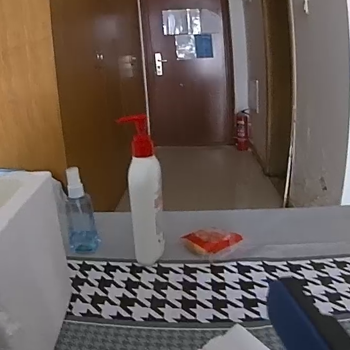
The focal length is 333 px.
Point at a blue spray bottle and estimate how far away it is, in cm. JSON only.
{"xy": [78, 215], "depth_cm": 47.8}
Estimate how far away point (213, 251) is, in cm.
43.4
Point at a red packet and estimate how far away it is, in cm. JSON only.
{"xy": [209, 240], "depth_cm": 45.1}
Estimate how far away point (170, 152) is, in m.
3.756
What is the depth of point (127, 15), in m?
2.905
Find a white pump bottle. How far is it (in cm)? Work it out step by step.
Position in the image: (146, 204)
Endpoints: (127, 192), (162, 187)
Span in the image = sqrt((162 - 127)^2 + (192 - 187)^2) = 35 px
Physical span: about 4.5 cm
Distance = focal length * physical span / span in the image = 333 * 4.5 / 35 = 42.8 cm
